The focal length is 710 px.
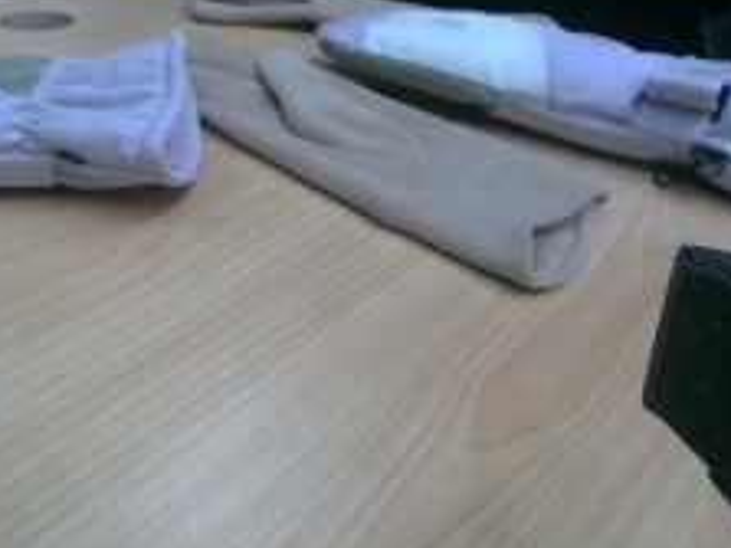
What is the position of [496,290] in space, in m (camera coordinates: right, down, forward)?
(0.041, 0.005, 0.241)

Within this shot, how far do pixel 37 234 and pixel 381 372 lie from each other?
12.6 centimetres

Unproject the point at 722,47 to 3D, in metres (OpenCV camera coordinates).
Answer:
(0.177, -0.115, 0.391)

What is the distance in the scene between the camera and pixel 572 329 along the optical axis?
0.229 meters

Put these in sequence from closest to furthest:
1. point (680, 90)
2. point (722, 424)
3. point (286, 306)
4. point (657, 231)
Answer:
1. point (722, 424)
2. point (286, 306)
3. point (657, 231)
4. point (680, 90)

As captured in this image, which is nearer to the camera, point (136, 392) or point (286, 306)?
point (136, 392)

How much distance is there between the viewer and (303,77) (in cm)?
32.5

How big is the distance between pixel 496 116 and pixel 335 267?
145 millimetres

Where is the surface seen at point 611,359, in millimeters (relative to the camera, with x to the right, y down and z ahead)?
(68, 24, 219)

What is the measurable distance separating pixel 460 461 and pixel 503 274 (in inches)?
3.33

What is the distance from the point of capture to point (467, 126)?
357mm

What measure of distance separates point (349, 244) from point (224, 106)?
107 millimetres

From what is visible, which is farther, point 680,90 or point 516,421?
point 680,90

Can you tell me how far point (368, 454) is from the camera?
173 mm

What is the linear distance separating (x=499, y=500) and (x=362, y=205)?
0.131m

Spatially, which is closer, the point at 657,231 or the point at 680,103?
the point at 657,231

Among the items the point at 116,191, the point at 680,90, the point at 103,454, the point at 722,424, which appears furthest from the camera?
the point at 680,90

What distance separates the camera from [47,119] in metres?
0.233

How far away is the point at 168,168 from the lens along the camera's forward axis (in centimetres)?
23.8

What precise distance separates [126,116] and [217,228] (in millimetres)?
51

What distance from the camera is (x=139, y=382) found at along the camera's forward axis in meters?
0.179

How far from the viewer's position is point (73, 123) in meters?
0.230

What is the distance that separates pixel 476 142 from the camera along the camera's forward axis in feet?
1.054
